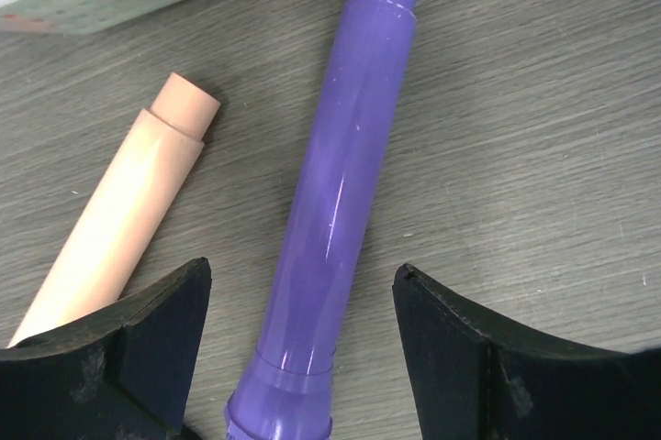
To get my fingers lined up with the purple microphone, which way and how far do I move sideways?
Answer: 0.9 centimetres left
